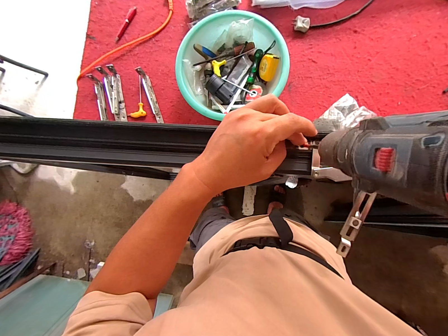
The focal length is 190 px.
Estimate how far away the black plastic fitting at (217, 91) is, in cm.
60.1
